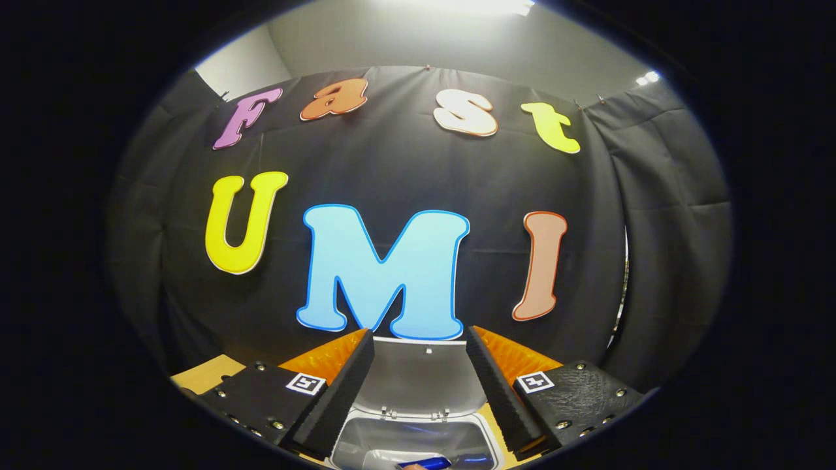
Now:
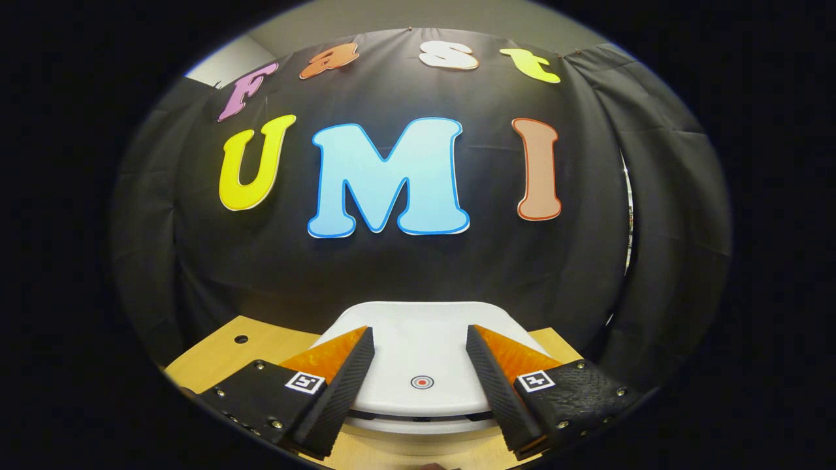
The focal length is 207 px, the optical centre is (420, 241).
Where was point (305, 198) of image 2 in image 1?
[295, 281]
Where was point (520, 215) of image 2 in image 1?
[513, 318]
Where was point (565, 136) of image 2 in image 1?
[574, 223]
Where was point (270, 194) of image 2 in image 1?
[256, 267]
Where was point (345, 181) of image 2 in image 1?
[336, 278]
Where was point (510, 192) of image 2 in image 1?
[508, 293]
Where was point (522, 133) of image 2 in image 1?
[532, 231]
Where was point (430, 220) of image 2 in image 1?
[423, 327]
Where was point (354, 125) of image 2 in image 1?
[351, 209]
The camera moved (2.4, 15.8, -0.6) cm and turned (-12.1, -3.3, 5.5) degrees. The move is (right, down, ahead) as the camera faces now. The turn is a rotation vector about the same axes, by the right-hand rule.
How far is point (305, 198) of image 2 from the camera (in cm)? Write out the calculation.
Same point in image 1: (295, 281)
Lens distortion: too large to triangulate
Estimated depth ≈ 42.0 cm
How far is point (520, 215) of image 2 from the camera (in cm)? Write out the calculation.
Same point in image 1: (513, 318)
Lens distortion: too large to triangulate
Estimated depth ≈ 45.0 cm
